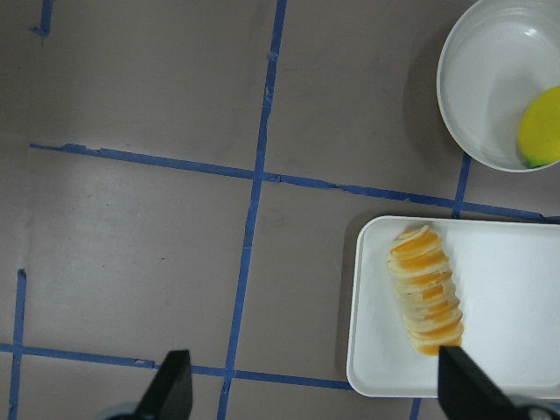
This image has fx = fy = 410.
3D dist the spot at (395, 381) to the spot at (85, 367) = 370mm
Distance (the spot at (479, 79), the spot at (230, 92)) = 276mm
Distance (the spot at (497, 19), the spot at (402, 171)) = 192mm
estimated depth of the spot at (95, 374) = 475mm
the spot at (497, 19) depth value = 442mm
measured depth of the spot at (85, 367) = 474mm
